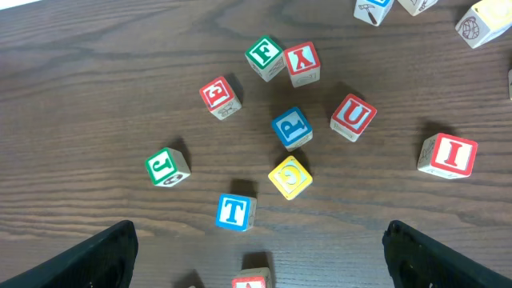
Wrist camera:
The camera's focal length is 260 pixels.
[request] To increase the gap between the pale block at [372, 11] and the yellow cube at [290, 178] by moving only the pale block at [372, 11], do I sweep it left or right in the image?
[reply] right
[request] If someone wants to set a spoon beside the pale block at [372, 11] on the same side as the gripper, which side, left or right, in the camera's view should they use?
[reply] left
